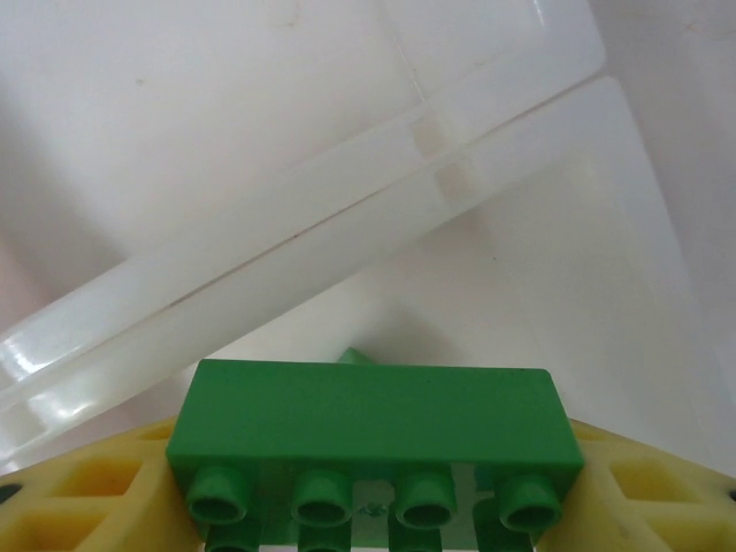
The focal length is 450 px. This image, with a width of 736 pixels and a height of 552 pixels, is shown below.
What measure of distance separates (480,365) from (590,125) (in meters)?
0.10

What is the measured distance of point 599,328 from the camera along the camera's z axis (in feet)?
0.58

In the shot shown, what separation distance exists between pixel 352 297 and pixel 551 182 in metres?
0.08

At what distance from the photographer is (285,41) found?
14.5cm

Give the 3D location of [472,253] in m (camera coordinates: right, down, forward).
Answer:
(0.039, -0.008, 0.166)

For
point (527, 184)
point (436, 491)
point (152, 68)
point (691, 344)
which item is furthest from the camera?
point (691, 344)

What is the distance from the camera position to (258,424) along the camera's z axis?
71 millimetres

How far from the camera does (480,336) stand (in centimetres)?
17.2

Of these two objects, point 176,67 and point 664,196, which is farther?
point 664,196

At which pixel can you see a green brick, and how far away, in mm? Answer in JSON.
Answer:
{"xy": [370, 420], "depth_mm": 72}

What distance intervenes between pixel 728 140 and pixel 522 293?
0.10m

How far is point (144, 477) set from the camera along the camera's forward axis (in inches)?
2.59

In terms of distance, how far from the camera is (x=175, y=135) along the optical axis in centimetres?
14.6

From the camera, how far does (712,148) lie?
16.9 centimetres

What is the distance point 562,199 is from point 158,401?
0.541 ft

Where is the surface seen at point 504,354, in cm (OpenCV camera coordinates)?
(5.4, 3.0, 17.5)

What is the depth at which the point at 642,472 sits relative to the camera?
2.69 inches

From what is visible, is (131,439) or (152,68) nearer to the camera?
(131,439)
